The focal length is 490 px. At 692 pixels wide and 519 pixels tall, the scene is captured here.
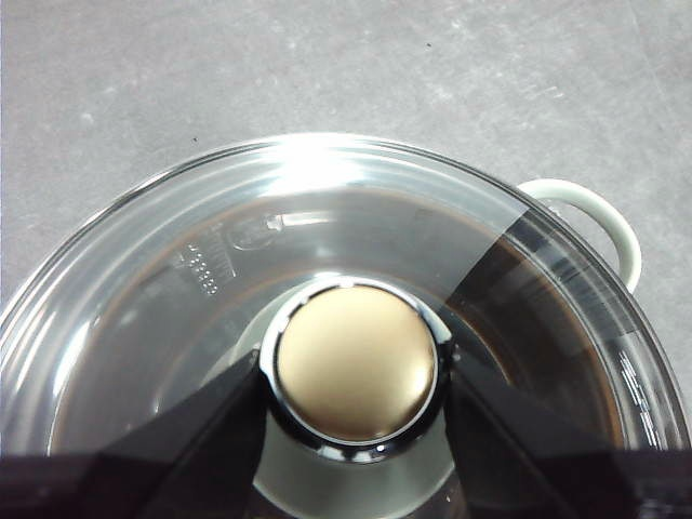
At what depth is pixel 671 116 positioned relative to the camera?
411 millimetres

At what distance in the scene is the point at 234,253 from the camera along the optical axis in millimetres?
212

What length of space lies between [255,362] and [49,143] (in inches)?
14.24

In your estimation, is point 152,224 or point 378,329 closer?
point 378,329

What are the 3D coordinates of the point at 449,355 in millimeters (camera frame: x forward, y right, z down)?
(120, 23, 23)

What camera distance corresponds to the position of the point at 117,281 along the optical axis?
193 millimetres

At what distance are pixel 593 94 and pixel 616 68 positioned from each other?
42mm

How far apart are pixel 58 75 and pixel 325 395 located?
436 millimetres

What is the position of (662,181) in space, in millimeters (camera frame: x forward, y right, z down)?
(382, 238, -61)

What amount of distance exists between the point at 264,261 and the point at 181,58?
29.2 cm

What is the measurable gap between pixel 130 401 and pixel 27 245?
21.7 centimetres

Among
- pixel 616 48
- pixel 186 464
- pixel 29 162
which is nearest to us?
pixel 186 464

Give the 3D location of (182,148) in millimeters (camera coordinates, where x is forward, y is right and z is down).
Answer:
(382, -133, -87)

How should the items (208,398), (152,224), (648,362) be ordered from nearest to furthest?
(208,398) < (648,362) < (152,224)

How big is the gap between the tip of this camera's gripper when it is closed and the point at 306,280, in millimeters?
89

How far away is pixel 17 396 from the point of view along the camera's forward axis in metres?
0.17

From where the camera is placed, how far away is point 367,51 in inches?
17.13

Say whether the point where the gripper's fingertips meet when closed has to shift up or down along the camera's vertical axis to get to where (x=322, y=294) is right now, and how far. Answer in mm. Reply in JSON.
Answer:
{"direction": "up", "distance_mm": 19}

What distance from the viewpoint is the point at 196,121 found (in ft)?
1.29

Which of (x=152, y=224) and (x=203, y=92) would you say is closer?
(x=152, y=224)

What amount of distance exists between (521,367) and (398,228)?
78mm

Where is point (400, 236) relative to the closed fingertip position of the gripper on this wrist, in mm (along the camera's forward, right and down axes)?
(83, 21, -37)

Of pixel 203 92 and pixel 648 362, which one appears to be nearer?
pixel 648 362

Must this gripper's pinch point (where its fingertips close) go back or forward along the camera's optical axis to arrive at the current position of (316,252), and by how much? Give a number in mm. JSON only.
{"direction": "forward", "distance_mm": 86}

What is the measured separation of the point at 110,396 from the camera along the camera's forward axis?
18.9 centimetres

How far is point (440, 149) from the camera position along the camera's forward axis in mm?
389

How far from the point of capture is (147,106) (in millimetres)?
400
